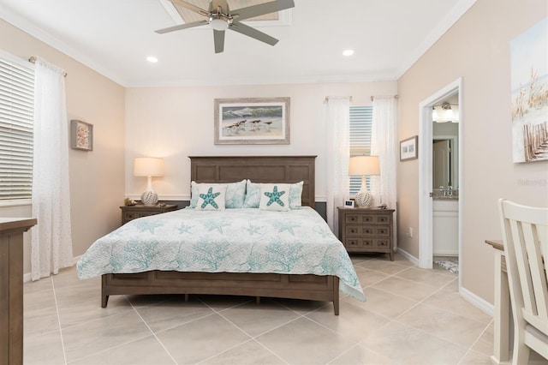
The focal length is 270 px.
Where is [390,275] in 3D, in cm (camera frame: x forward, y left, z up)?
(323, -138, -110)

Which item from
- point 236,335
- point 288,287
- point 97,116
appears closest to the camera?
point 236,335

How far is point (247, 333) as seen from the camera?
197 centimetres

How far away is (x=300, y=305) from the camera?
8.00ft

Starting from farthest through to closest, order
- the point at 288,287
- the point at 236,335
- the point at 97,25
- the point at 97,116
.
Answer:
the point at 97,116 > the point at 97,25 > the point at 288,287 > the point at 236,335

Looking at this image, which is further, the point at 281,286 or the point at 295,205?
the point at 295,205

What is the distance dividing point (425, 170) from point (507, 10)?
1.79 metres

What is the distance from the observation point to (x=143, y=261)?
2.35 m

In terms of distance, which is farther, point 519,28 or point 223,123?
point 223,123

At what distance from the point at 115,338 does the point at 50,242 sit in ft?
6.51

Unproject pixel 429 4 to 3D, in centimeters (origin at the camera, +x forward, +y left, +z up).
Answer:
(265, -151, 173)

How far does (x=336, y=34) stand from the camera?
10.4 feet

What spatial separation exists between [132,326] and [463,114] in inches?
135

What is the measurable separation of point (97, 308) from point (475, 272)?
3.37m

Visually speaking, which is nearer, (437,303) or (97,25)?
(437,303)

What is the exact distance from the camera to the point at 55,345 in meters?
1.82

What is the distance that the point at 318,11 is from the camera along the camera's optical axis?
2742 millimetres

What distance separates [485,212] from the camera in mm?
2338

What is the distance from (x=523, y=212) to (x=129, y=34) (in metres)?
3.92

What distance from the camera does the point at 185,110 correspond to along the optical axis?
183 inches

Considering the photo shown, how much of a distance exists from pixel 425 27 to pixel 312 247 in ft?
9.06

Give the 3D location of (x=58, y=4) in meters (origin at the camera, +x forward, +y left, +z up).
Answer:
(2.66, 2.10, 1.74)

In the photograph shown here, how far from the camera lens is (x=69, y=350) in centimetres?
176
